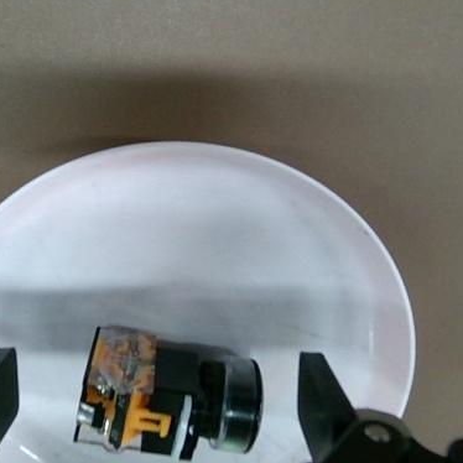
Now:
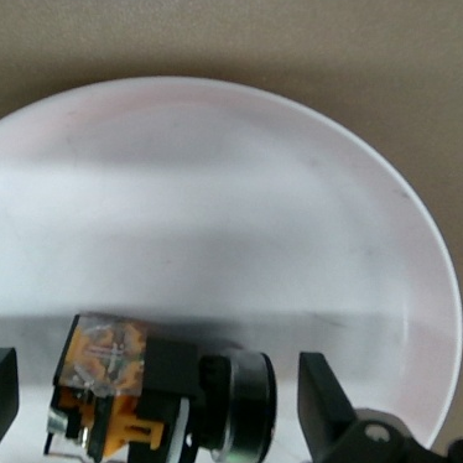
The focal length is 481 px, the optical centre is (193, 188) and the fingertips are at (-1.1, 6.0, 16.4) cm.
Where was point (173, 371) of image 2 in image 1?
[178, 374]
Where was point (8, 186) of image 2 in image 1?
[43, 222]
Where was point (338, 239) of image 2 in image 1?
[314, 265]
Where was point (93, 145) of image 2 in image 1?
[114, 189]
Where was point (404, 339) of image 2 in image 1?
[370, 348]
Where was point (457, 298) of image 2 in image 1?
[410, 317]
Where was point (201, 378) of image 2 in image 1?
[201, 379]
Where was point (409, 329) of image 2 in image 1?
[374, 340]
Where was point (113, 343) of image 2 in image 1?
[129, 351]
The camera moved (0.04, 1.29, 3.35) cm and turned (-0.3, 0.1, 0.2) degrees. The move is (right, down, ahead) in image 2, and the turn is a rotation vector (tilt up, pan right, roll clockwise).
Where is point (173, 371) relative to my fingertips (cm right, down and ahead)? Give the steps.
Match in image 1: (178, 374)
Lens distortion: small
Without the rotation = (178, 374) rotated by (0.3, -0.1, -0.2) degrees = (178, 371)
Parallax in x = 178 − 173 = 5 px, too small to triangulate
Estimated depth ≈ 14.5 cm
Right of the camera = (x − centre x) × depth ÷ focal length = (173 − 193) × 14.5 ÷ 481 = -0.6 cm
Down from the camera = (y − centre y) × depth ÷ focal length = (371 − 188) × 14.5 ÷ 481 = 5.5 cm
From the fingertips = (right, down, depth) − fingertips = (-0.6, 5.5, 14.5) − (-1.1, 6.0, 16.4) = (0.5, -0.5, -1.9) cm
Would closing now pinch that exact spot? yes
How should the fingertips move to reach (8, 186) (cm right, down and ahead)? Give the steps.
Match in image 1: (43, 222)
Lens distortion: small
Without the rotation = (43, 222) rotated by (0.3, -0.1, -0.2) degrees = (42, 220)
Parallax in x = 42 − 8 = 34 px
Pixels from centre = 42 − 193 = -151 px
Depth = (focal length × move right − pixels from centre × move ahead) ÷ parallax = (481 × 0.04 − (-151) × 3.35) ÷ 34 = (19.24 − (-505.85)) ÷ 34 = 525.09 ÷ 34 = 15.4 cm
Right of the camera = (x − centre x) × depth ÷ focal length = (8 − 193) × 15.4 ÷ 481 = -5.9 cm
Down from the camera = (y − centre y) × depth ÷ focal length = (186 − 188) × 15.4 ÷ 481 = -0.1 cm
From the fingertips = (right, down, depth) − fingertips = (-5.9, -0.1, 15.4) − (-1.1, 6.0, 16.4) = (-4.8, -6.1, -1.0) cm
Would closing now pinch that exact spot? no
